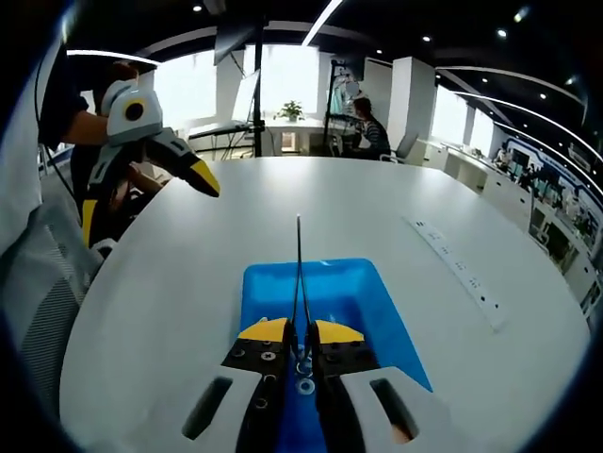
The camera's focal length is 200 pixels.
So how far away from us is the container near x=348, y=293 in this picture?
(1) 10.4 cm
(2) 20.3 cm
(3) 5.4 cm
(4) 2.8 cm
(2)
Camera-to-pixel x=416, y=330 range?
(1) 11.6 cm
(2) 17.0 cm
(2)
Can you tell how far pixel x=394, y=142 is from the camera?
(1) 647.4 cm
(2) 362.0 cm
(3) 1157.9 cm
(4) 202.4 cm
(2)
